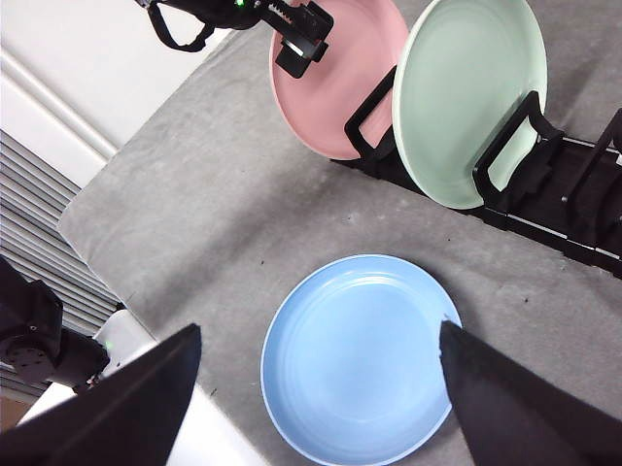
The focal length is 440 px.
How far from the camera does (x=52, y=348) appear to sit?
0.486 meters

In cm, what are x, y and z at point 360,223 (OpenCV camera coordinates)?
(4.9, -0.9, 51.9)

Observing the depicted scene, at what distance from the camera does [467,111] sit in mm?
423

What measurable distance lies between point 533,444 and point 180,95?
0.919m

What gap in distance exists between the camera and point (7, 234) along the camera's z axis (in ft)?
4.600

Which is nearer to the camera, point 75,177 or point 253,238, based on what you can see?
point 253,238

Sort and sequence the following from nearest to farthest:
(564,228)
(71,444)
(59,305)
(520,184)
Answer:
(71,444) → (564,228) → (520,184) → (59,305)

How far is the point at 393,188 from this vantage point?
1.728 feet

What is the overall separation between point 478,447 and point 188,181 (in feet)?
2.218

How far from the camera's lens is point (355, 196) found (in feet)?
1.787

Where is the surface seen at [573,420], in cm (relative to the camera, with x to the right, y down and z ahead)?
(4.3, 3.2, 7.3)

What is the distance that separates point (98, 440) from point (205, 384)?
17.44 inches

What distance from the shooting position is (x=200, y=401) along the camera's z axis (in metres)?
0.481

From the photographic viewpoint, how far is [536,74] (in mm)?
438

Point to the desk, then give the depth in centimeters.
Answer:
(194, 223), 64.8 centimeters

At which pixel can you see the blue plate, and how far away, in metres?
(360, 355), 0.424 metres

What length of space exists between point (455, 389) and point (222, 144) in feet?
2.220

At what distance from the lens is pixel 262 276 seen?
539 millimetres

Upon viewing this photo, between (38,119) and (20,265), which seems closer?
(38,119)
